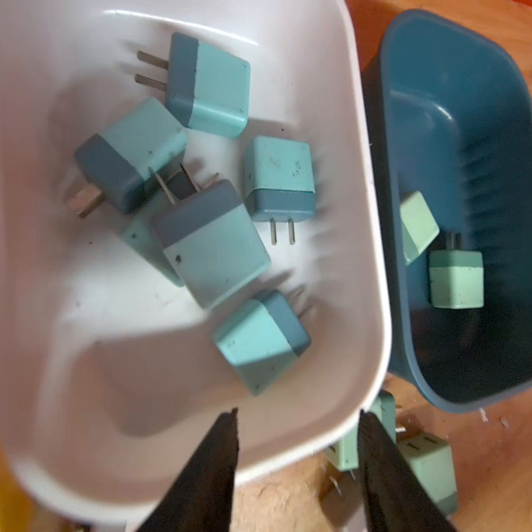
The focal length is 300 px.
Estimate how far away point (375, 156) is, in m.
0.183
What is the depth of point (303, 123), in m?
0.214
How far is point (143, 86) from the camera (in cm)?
18.0
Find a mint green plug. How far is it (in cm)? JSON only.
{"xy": [420, 228], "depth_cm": 23.1}
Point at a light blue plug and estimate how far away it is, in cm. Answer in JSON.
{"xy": [263, 338], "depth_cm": 16.9}
